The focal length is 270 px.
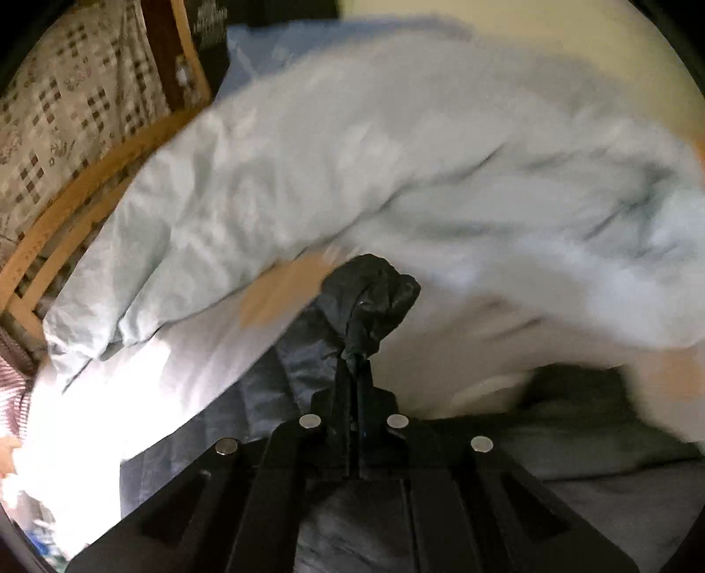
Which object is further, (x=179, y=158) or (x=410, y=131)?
(x=179, y=158)

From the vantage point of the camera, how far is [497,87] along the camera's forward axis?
252 mm

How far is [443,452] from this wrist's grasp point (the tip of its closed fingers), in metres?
0.070

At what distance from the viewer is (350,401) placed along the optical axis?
0.092 meters

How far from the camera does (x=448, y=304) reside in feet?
0.943

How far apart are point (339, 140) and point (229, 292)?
247 mm

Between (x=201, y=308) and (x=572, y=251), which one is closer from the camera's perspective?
(x=572, y=251)

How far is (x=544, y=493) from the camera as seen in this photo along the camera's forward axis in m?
0.043

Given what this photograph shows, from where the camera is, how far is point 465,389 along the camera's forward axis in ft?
0.725

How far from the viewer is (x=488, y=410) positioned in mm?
204

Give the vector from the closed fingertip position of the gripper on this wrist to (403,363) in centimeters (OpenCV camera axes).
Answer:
(4.6, 2.5, 12.0)

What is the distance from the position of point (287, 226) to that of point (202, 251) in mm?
123

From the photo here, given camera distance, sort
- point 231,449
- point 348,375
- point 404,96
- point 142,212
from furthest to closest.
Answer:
1. point 142,212
2. point 404,96
3. point 348,375
4. point 231,449

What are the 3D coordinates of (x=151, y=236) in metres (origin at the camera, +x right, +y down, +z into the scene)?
(-0.319, -0.098, 0.336)

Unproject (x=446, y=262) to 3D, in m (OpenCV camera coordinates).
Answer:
(0.109, -0.043, 0.305)

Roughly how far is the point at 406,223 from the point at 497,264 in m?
0.123

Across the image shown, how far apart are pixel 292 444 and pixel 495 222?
335 millimetres

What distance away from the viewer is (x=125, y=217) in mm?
311

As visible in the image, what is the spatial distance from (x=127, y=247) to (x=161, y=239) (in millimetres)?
61

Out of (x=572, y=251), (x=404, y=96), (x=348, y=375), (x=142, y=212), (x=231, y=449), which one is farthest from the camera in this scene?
(x=142, y=212)

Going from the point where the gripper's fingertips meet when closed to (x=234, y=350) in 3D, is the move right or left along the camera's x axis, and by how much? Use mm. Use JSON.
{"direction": "left", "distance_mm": 134}

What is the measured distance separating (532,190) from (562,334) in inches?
7.28

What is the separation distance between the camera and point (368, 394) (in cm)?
9.3

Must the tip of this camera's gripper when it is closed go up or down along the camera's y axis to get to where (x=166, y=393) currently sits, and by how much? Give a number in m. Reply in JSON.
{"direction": "down", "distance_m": 0.073}

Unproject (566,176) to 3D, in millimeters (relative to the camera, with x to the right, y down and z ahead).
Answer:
(293, -167, 261)

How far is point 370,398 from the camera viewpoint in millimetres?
92
